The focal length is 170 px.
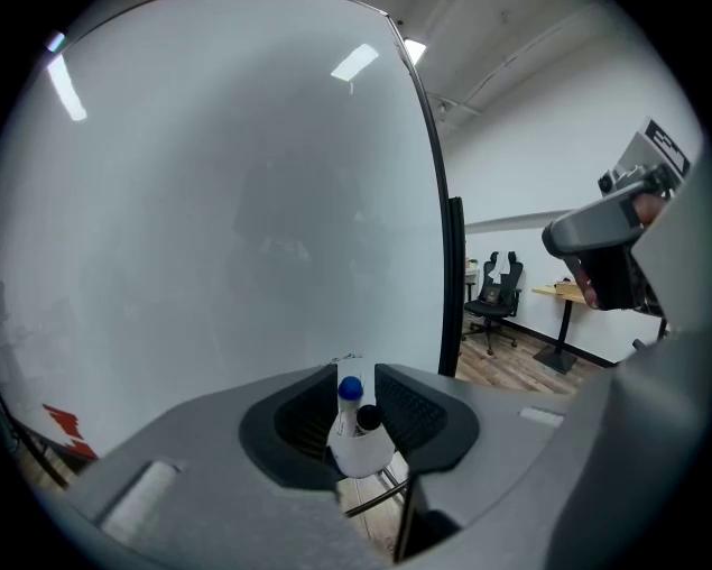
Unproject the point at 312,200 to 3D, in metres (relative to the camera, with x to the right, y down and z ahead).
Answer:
(-0.038, -0.074, 0.136)

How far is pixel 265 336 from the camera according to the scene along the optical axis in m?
0.132

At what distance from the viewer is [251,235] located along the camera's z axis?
0.119 meters

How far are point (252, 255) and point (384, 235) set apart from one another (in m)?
0.126

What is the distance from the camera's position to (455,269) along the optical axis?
226mm

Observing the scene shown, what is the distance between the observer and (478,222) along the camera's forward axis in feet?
7.404

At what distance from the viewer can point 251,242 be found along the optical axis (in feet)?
0.392

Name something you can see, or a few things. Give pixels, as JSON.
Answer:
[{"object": "white cup-shaped holder", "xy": [359, 452]}, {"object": "black-capped marker", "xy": [370, 420]}]

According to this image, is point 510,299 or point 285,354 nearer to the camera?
point 285,354

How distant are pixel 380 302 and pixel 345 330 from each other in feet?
0.157

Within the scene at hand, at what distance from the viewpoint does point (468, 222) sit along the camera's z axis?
244.9cm

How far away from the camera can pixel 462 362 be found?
4.898 feet

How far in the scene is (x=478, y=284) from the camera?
2.337 meters

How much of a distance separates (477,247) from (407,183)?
119.08 inches

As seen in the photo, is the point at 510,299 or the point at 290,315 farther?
the point at 510,299

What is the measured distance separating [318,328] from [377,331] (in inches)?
2.63

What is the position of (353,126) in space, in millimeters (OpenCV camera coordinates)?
(-3, -170, 140)
